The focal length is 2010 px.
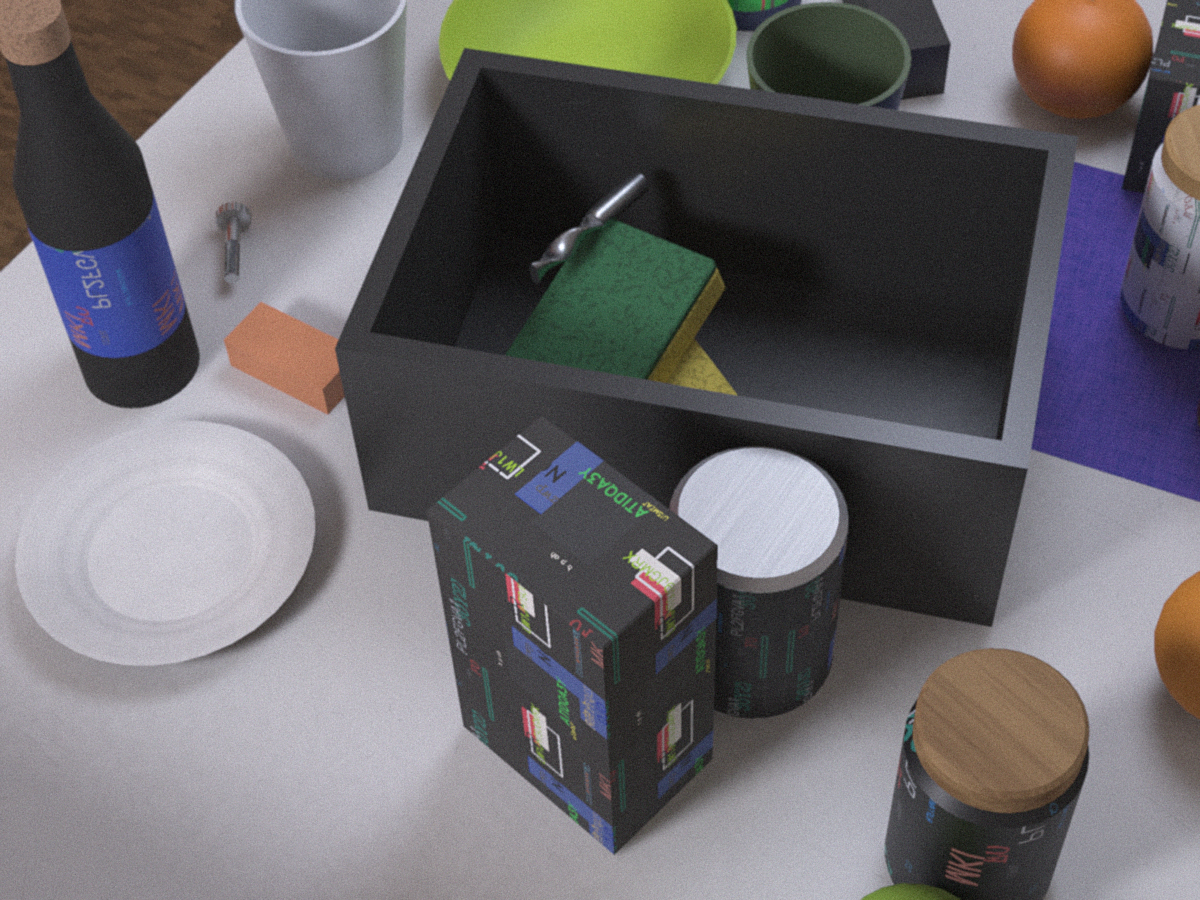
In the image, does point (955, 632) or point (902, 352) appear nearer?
point (955, 632)

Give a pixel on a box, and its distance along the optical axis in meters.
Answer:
(579, 629), 0.729 meters

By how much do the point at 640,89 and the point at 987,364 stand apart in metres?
0.222

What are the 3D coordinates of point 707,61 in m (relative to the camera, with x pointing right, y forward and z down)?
(0.061, 1.132, -0.219)

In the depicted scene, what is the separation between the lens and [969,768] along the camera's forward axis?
0.741 m

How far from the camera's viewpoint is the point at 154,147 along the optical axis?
3.704 ft

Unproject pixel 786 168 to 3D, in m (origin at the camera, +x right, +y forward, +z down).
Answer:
(0.092, 0.985, -0.138)

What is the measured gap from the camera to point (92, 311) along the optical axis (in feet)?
3.133

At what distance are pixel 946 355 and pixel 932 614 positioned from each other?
0.510ft

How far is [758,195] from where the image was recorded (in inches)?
39.55

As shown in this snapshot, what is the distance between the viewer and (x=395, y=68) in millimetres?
1062

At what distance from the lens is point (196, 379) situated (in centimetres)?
102.3

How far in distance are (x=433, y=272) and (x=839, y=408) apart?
0.211 metres

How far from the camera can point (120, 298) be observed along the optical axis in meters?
0.950

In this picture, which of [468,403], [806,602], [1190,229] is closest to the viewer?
[806,602]

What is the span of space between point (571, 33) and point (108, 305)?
0.354 m

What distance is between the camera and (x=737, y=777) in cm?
87.5

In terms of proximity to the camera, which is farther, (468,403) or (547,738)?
(468,403)
